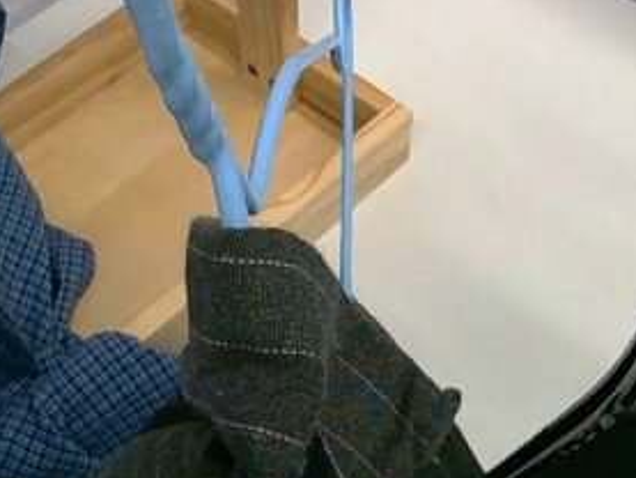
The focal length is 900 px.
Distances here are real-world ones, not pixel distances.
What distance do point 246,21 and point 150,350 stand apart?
263 millimetres

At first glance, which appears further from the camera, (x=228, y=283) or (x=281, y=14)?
(x=281, y=14)

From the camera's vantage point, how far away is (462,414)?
1.835ft

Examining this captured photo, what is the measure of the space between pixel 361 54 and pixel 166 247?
0.240m

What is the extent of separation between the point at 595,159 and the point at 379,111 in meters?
0.167

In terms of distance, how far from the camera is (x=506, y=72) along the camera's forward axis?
0.732 meters

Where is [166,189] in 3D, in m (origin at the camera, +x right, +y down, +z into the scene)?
(-0.111, -0.035, 0.655)

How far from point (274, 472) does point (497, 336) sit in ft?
1.627

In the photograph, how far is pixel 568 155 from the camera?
681mm

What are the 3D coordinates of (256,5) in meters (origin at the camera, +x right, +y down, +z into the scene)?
(-0.044, -0.160, 0.636)

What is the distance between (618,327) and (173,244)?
30.4 centimetres

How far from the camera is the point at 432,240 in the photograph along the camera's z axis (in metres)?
0.636

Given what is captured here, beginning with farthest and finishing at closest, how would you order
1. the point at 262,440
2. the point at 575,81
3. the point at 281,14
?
the point at 575,81 > the point at 281,14 > the point at 262,440

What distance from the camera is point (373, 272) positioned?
2.038ft

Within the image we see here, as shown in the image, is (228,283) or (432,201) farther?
(432,201)

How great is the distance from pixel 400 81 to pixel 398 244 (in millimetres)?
157

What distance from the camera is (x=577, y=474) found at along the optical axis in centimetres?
27.5

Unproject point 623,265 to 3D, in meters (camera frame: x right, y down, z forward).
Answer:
(0.207, 0.019, 0.624)

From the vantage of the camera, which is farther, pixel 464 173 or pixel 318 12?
pixel 318 12

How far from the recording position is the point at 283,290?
11.0cm

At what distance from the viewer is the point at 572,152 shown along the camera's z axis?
0.683 m

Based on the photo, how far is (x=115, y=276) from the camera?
2.007ft

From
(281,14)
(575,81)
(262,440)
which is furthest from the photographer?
(575,81)
